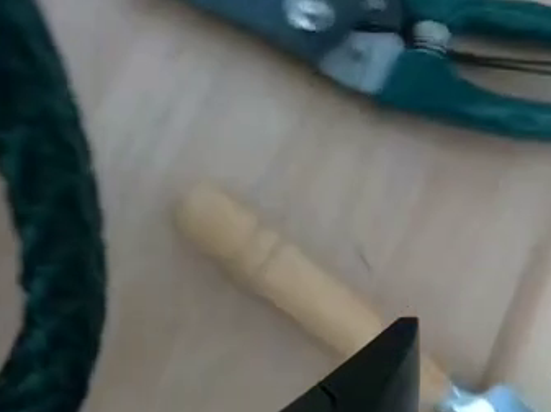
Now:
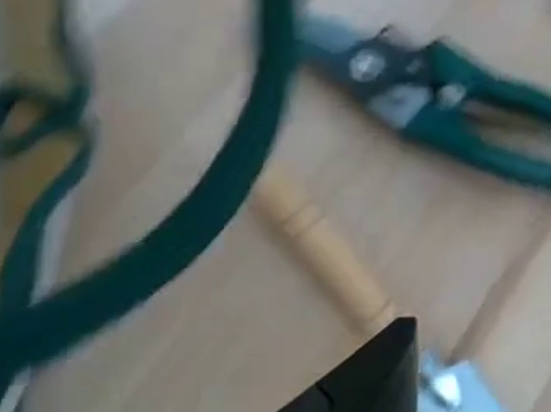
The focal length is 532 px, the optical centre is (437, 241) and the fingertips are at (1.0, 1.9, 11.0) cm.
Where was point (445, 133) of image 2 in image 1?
[431, 88]
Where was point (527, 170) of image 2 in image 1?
[543, 121]
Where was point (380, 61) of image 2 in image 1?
out of view
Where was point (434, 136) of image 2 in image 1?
[416, 95]
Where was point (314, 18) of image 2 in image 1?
out of view
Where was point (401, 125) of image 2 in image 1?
[370, 87]
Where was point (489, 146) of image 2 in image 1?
[491, 96]
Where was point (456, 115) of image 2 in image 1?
[443, 59]
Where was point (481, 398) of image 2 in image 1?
out of view
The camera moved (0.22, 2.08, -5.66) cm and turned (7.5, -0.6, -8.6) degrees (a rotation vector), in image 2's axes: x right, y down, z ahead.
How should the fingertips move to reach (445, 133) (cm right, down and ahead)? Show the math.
Same point in image 1: (431, 88)
Lens distortion: small
Corrected for the turn = (431, 88) rotated by (-7.5, 0.6, 8.6) degrees = (454, 162)
Disparity in y = 162 − 133 = 29 px
Pixels from centre = 162 − 241 = -79 px
Depth = (focal length × move down − pixels from centre × move ahead) / disparity = (532 × 2.08 − (-79) × (-5.66)) / 29 = (1106.56 − 447.14) / 29 = 659.42 / 29 = 22.7 cm
Right of the camera = (x − centre x) × depth / focal length = (445 − 437) × 22.7 / 532 = 0.3 cm
Down from the camera = (y − centre y) × depth / focal length = (133 − 241) × 22.7 / 532 = -4.6 cm
From the fingertips = (right, down, depth) − fingertips = (0.3, -4.6, 22.7) − (1.0, 1.9, 11.0) = (-0.7, -6.5, 11.7) cm
Between the fingers? no
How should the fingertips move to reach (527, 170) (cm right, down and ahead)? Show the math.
Same point in image 1: (543, 121)
Lens distortion: small
Corrected for the turn = (543, 121) rotated by (-7.5, 0.6, 8.6) degrees = (558, 209)
Disparity in y = 209 − 170 = 39 px
Pixels from centre = 209 − 241 = -32 px
Depth = (focal length × move down − pixels from centre × move ahead) / disparity = (532 × 2.08 − (-32) × (-5.66)) / 39 = (1106.56 − 181.12) / 39 = 925.44 / 39 = 23.7 cm
Right of the camera = (x − centre x) × depth / focal length = (527 − 437) × 23.7 / 532 = 4.0 cm
Down from the camera = (y − centre y) × depth / focal length = (170 − 241) × 23.7 / 532 = -3.2 cm
From the fingertips = (right, down, depth) − fingertips = (4.0, -3.2, 23.7) − (1.0, 1.9, 11.0) = (3.0, -5.1, 12.7) cm
Between the fingers? no
